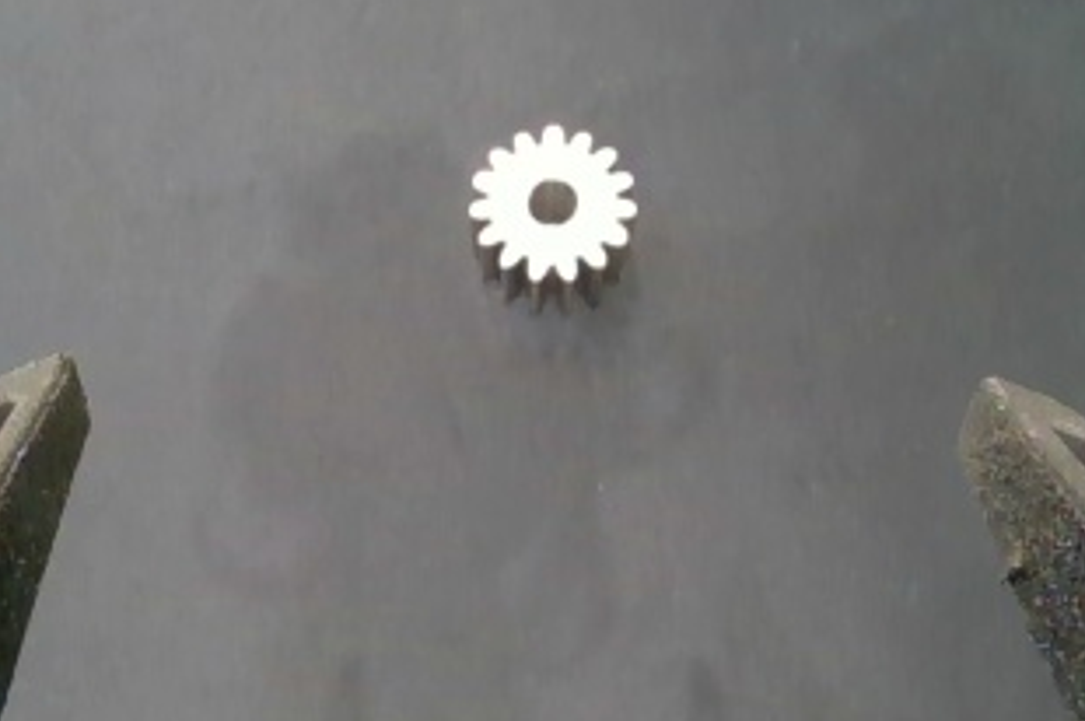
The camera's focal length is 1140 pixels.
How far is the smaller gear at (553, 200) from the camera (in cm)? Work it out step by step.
Actual span: about 5.2 cm
Opposite edges: (553, 127), (553, 295)
Span in the image = 295 - 127 = 168 px
Depth = focal length * actual span / span in the image = 1140 * 5.2 / 168 = 35.3 cm
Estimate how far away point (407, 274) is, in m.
0.38
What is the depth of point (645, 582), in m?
0.35
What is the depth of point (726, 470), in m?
0.36
